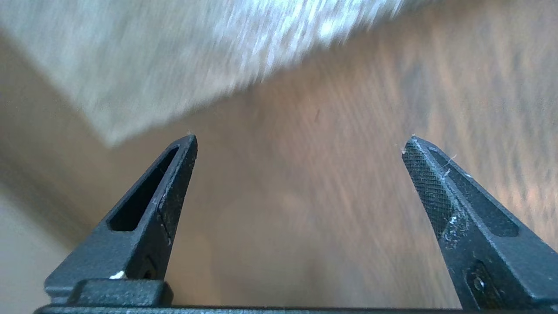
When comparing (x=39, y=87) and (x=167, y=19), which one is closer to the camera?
(x=167, y=19)

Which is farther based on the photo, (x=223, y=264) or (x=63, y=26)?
(x=223, y=264)

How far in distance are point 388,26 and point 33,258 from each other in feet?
2.527

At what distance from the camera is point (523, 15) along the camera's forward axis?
4.64 inches

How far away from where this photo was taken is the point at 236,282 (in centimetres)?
49.0

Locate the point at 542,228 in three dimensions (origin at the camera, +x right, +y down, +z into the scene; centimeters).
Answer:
(16.3, 4.3, 17.3)

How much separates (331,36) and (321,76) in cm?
2.6

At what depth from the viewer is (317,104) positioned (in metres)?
0.192

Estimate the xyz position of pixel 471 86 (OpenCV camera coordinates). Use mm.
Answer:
(99, -37, 142)

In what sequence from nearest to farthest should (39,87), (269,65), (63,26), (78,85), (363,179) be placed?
1. (269,65)
2. (363,179)
3. (63,26)
4. (78,85)
5. (39,87)

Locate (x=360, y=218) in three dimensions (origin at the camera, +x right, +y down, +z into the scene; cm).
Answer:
(7.1, 5.2, 24.3)

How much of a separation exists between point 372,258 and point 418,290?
53 mm

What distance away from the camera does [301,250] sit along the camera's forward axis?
0.322m

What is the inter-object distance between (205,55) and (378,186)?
0.519 ft

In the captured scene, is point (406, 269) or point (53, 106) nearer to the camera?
point (406, 269)

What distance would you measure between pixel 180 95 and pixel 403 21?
18.5 centimetres

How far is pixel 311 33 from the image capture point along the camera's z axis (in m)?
0.153

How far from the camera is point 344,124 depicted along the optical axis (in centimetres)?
19.2

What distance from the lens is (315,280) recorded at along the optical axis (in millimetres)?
353

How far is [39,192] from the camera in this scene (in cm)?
61.0

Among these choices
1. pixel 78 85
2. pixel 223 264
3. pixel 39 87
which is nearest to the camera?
pixel 78 85

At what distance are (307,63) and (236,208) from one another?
205mm

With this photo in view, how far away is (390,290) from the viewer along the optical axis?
0.951ft
